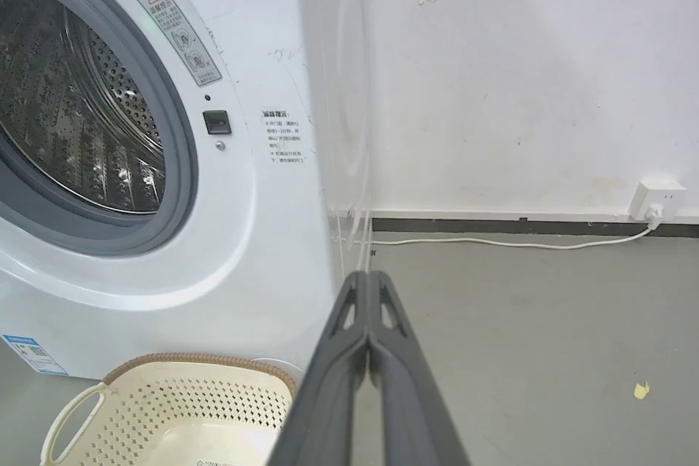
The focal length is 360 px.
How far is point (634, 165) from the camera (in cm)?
81.1
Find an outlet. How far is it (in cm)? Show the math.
Position in the image: (658, 191)
Opposite edges: (633, 198), (684, 199)
Span in the image = sqrt((684 - 633)^2 + (199 - 198)^2) = 51 px
Actual span ≈ 11.4 cm
Distance from the camera = focal length * actual span / span in the image = 360 * 11.4 / 51 = 80.5 cm
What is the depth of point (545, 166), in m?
0.83
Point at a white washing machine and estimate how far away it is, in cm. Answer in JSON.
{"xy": [133, 130], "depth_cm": 61.8}
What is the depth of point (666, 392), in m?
0.60
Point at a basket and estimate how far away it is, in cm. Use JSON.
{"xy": [159, 463], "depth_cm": 54.6}
